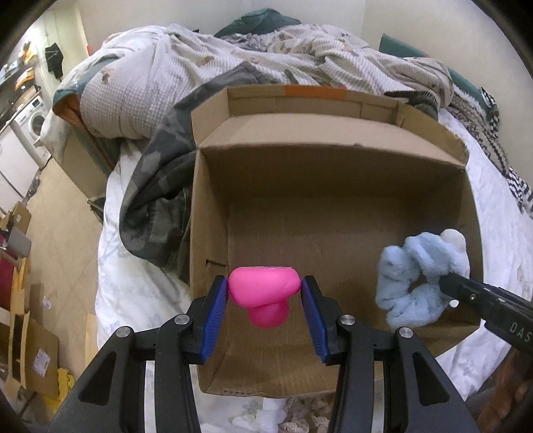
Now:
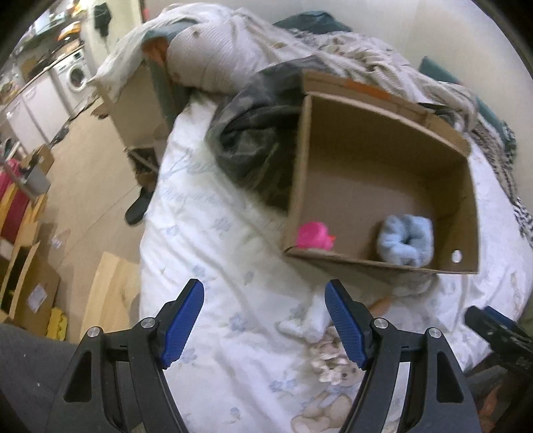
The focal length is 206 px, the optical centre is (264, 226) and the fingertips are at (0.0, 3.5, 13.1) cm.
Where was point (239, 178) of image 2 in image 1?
[161, 265]
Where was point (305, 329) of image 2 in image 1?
[257, 429]
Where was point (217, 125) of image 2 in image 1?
[122, 205]
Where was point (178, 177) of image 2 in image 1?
[111, 262]
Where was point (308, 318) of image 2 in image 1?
[258, 421]
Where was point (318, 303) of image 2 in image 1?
[267, 407]
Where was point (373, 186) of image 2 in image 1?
[339, 231]
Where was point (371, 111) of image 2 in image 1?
[304, 145]
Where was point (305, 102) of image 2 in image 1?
[196, 161]
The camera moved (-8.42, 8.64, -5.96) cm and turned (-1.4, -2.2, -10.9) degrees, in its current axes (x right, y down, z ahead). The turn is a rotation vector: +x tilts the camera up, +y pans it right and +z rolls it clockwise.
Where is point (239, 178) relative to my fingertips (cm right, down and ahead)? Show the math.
In image 1: (161, 265)
Lens distortion: too large to triangulate
Depth by eye ≈ 28.6 cm
Right of the camera ≈ -3.5 cm
Down from the camera ≈ -6.9 cm
From the fingertips = (right, down, depth) − fingertips = (-3.5, -6.9, 28.6) − (0.0, 3.5, 13.1) = (-3.5, -10.4, 15.5) cm
Between the fingers? no
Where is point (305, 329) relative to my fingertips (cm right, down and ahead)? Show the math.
In image 1: (257, 429)
Lens distortion: too large to triangulate
Depth by eye ≈ 19.6 cm
Right of the camera ≈ 4.4 cm
Down from the camera ≈ 10.9 cm
From the fingertips = (right, down, depth) − fingertips = (4.4, 10.9, 19.6) − (0.0, 3.5, 13.1) = (4.4, 7.4, 6.5) cm
Between the fingers? no
